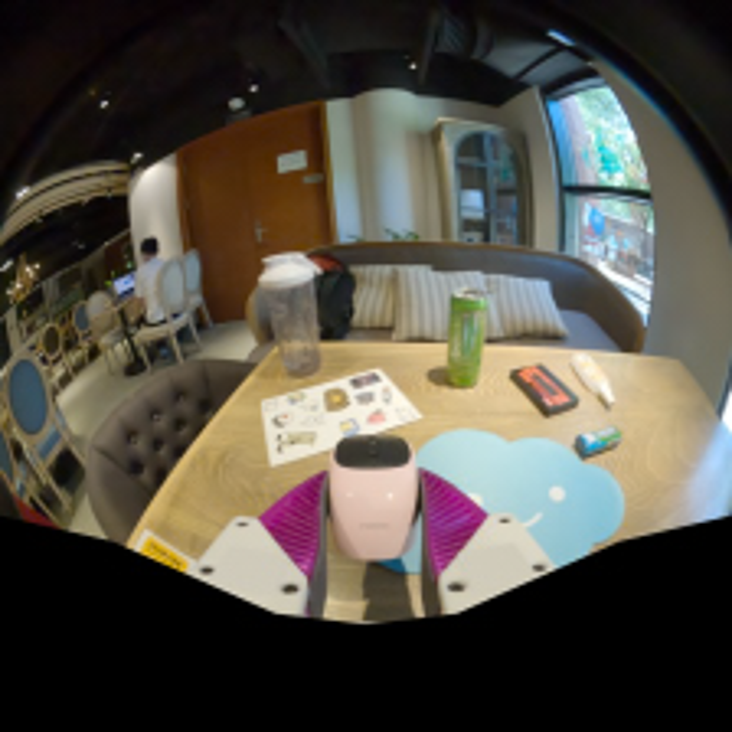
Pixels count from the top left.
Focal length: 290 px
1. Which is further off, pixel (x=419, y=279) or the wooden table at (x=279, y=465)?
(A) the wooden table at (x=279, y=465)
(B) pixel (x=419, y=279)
B
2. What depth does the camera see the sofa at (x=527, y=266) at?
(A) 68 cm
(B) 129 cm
B
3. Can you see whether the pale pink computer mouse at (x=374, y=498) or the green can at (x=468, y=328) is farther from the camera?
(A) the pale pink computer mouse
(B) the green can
B
